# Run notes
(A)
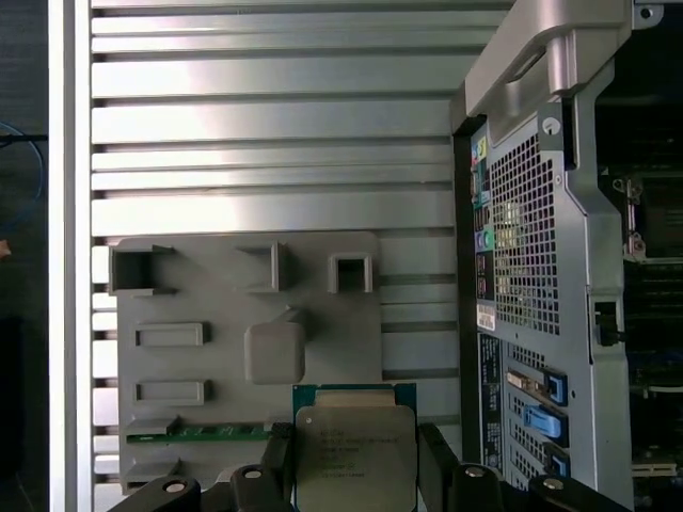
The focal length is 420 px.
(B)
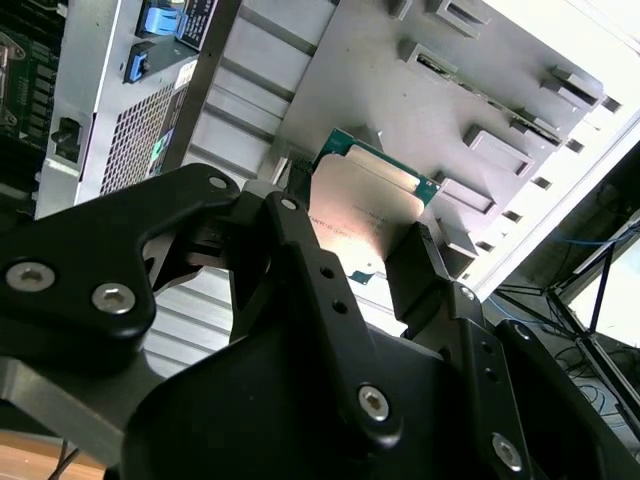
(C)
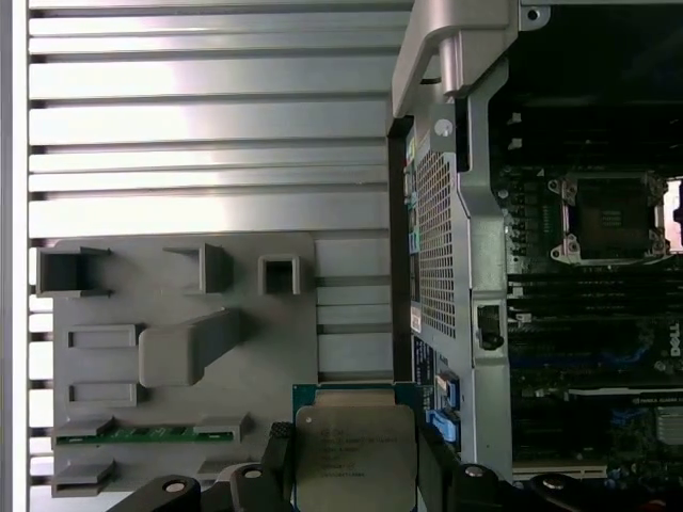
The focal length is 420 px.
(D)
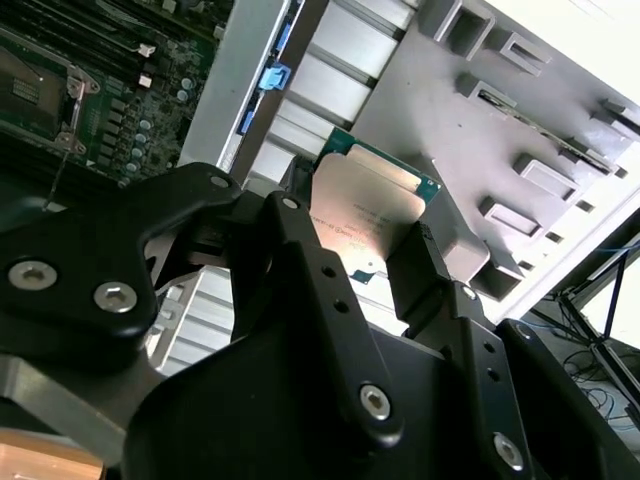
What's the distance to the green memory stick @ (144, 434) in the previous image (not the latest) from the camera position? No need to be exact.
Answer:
33 centimeters.
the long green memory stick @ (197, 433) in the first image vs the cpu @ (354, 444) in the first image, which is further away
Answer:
The long green memory stick.
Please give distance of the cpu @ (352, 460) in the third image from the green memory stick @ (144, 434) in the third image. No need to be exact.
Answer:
25 centimeters.
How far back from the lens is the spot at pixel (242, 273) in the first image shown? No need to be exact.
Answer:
35 centimeters.
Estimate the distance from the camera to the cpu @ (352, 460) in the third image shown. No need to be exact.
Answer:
14 centimeters.
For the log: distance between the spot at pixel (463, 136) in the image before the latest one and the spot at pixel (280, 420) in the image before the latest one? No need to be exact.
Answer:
26 centimeters.
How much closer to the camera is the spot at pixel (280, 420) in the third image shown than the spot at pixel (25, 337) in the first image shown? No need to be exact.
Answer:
83 centimeters.
